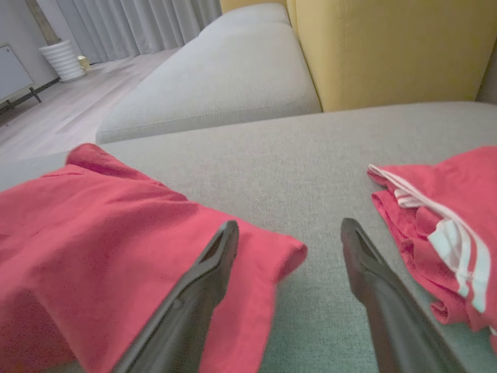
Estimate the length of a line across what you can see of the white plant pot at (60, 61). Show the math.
Real size ≈ 26.5 cm
Endpoints: (52, 66), (75, 55)
Size in pixels = √((75 − 52)² + (66 − 55)²) = 25 px
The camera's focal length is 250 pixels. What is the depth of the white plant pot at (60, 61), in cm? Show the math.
Depth = focal length × real size ÷ size in pixels = 250 × 26.5 ÷ 25 = 265.0 cm
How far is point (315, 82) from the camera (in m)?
0.668
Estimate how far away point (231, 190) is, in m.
0.269
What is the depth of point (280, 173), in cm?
28.2
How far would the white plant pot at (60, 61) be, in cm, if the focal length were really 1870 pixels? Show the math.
Depth = focal length × real size ÷ size in pixels = 1870 × 26.5 ÷ 25 = 1982.2 cm
